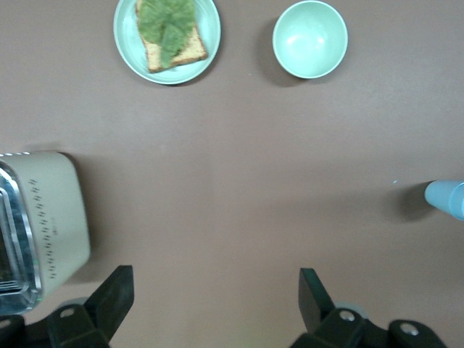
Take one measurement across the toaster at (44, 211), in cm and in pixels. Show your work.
Real span ≈ 25.3 cm
Opposite edges: (44, 151), (44, 297)
Span in the image = 297 − 151 = 146 px
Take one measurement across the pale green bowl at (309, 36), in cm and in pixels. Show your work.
Real span ≈ 13.7 cm
Opposite edges: (272, 39), (347, 39)
Span in the image = 347 − 272 = 75 px
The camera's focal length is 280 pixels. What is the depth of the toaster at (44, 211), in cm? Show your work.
Depth = focal length × real span / span in the image = 280 × 25.3 / 146 = 48.5 cm
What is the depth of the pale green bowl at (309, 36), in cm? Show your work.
Depth = focal length × real span / span in the image = 280 × 13.7 / 75 = 51.1 cm
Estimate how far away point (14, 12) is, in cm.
53.5
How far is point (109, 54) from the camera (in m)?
0.55
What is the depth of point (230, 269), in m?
0.62
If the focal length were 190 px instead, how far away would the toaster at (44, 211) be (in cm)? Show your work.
Depth = focal length × real span / span in the image = 190 × 25.3 / 146 = 32.9 cm
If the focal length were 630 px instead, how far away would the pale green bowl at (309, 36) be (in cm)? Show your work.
Depth = focal length × real span / span in the image = 630 × 13.7 / 75 = 115.1 cm
